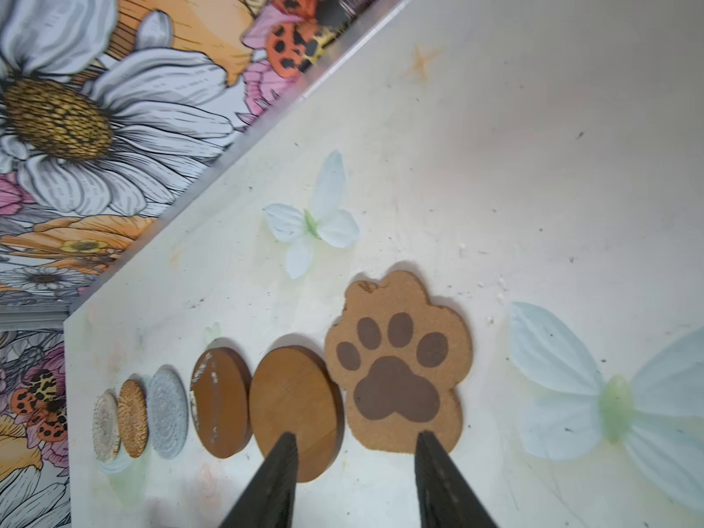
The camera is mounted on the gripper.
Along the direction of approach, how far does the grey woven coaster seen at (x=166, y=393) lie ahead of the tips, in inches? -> 9.1 in
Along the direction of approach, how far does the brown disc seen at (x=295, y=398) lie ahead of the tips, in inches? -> 5.0 in
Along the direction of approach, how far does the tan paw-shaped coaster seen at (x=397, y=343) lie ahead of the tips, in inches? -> 4.3 in
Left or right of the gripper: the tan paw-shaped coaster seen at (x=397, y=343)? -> Right
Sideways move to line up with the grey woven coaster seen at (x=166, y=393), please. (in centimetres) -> 25.1 cm to the left
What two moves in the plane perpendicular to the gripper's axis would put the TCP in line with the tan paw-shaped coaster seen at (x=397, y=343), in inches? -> 1.3 in to the right, 1.9 in down
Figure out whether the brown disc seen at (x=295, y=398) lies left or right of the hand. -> Left
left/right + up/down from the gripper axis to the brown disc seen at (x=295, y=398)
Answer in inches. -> 2.0 in to the left, 4.6 in down
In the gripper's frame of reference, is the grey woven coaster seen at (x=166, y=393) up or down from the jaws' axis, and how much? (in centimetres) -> 21.9 cm down
